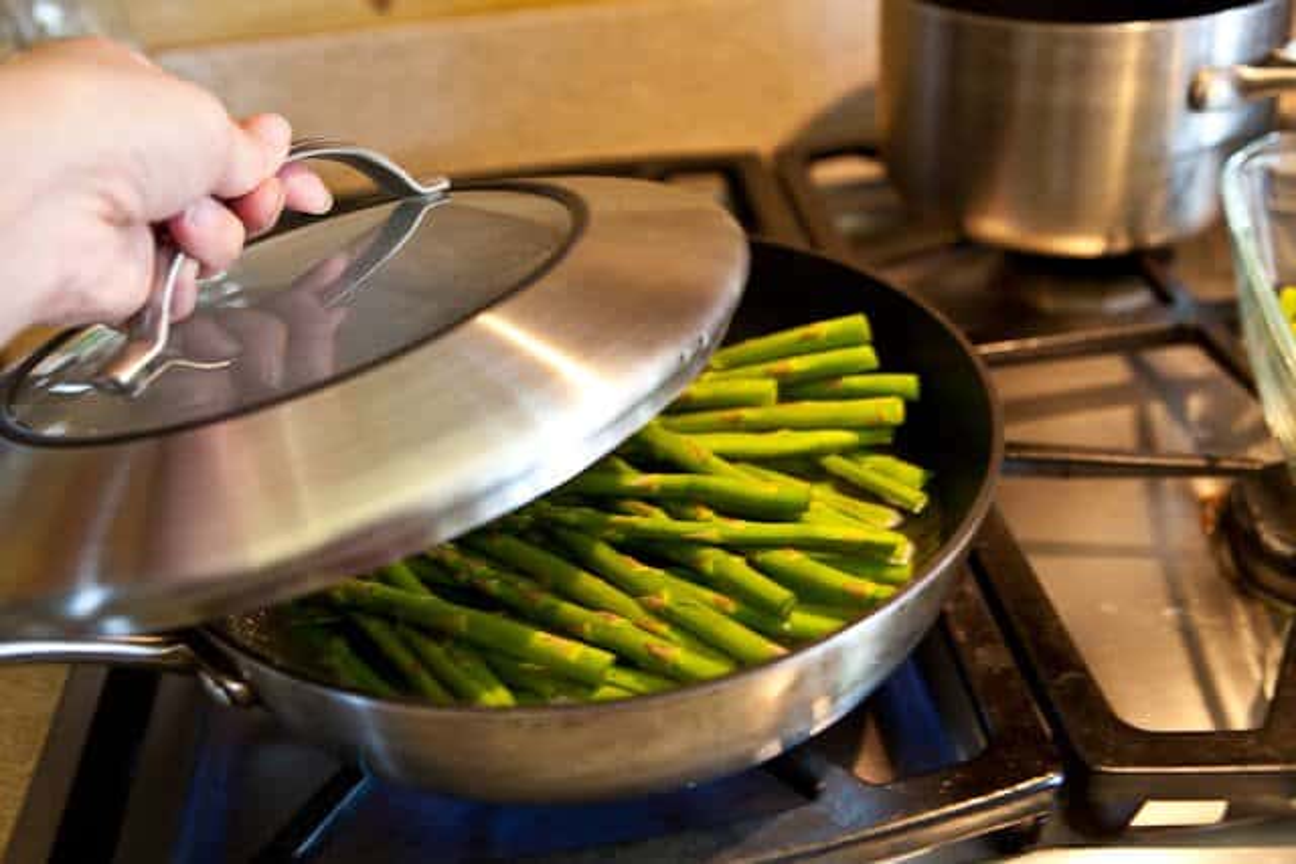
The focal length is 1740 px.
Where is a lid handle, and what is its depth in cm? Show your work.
Pixel: (160, 300)
Edge pixels: (100, 377), (387, 158)
Apparent size = sqrt((387 - 100)**2 + (377 - 158)**2) = 361 px
Real size ~ 11.2 cm
Distance = focal length * real size / apparent size = 1740 * 11.2 / 361 = 54.0 cm
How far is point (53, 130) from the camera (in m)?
0.499
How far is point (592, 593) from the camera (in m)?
0.632
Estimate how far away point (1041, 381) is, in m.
0.829
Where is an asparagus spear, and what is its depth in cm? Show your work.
Pixel: (727, 531)
Edge pixels: (533, 510), (906, 543)
Apparent size = sqrt((906 - 533)**2 + (543 - 510)**2) = 374 px
Real size ~ 13.9 cm
Distance = focal length * real size / apparent size = 1740 * 13.9 / 374 = 64.7 cm
